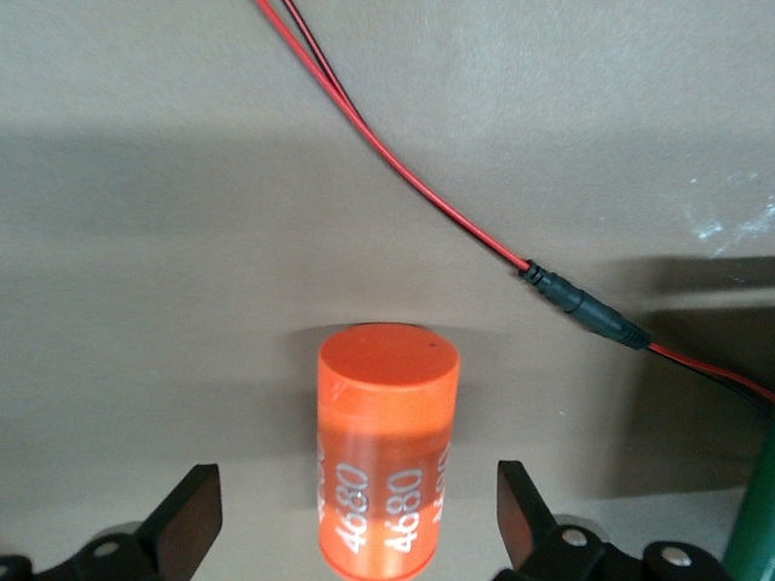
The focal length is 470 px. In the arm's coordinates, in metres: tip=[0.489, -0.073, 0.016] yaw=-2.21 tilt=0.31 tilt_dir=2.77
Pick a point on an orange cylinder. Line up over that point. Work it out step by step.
Orange cylinder: at (389, 449)
Spot straight below the gripper: (361, 473)
Offset right in the image ≈ 0.009 m
Offset up in the image ≈ 0.023 m
Image right, in the arm's axes = (cos(yaw), sin(yaw)) = (cos(-2.21), sin(-2.21)) = (-0.597, -0.803)
Image up, in the arm's axes = (-sin(yaw), cos(yaw)) = (0.803, -0.597)
Move = offset right · image right + offset up · image up = 0.009 · (-0.597, -0.803) + 0.023 · (0.803, -0.597) = (0.013, -0.021) m
Goal = tip + move = (0.489, -0.073) + (0.013, -0.021) = (0.502, -0.094) m
Distance to move = √(0.013² + (-0.021)²) = 0.025 m
Lined up already (within 0.02 m)? 0.025 ≥ 0.02, so no
